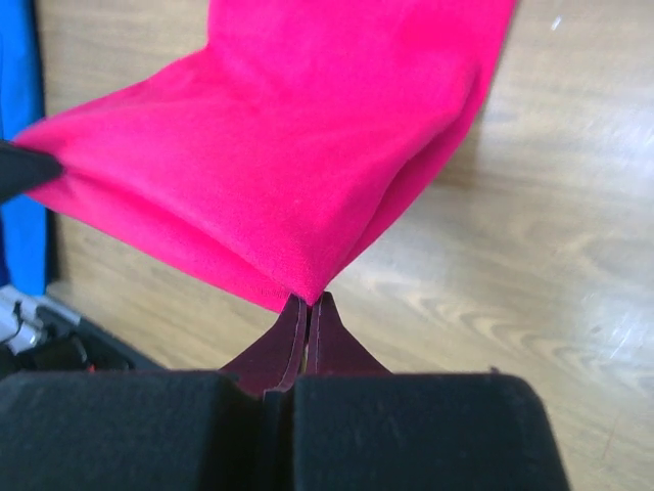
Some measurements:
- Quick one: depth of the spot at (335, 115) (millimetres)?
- about 270 mm
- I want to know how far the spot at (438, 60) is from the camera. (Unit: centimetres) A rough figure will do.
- about 25 cm
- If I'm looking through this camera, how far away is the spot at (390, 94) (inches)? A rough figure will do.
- about 10 in
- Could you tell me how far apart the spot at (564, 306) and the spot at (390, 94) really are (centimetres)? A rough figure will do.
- about 17 cm
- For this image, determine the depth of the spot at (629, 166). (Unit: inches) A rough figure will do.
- about 9 in
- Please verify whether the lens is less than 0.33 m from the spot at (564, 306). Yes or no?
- yes
